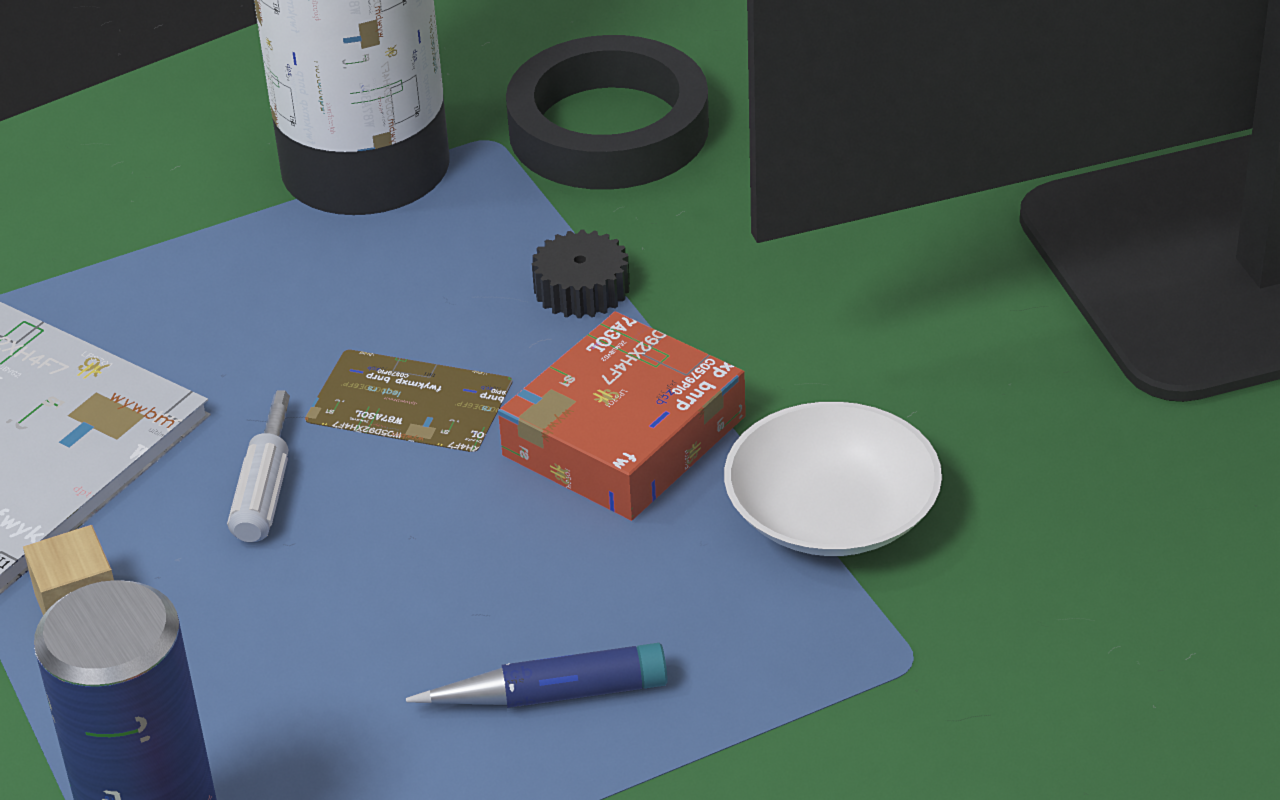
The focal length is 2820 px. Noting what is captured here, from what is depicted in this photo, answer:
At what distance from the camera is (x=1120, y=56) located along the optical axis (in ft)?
4.150

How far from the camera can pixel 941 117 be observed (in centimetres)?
125.5

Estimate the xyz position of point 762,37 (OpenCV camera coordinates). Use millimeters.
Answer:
(52, -154, 1196)

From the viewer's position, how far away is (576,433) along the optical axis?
1.260 metres

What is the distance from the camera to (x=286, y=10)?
1.361 meters

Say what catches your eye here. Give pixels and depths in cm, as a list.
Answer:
- bowl [832, 477]: 126.9 cm
- card [409, 400]: 132.5 cm

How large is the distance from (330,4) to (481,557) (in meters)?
0.291

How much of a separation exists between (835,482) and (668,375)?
91mm

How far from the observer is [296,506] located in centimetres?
127.4

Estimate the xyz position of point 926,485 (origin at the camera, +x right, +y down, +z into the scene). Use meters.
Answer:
(0.126, 0.038, 1.242)

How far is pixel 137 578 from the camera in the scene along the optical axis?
4.079ft

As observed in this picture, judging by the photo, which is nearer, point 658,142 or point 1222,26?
point 1222,26

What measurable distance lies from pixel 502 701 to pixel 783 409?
0.661ft

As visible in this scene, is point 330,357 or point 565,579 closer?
point 565,579

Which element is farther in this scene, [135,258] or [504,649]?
[135,258]

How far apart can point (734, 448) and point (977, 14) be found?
21.8 centimetres

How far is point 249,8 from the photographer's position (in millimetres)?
3161

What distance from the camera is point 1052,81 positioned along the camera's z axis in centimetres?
126.2
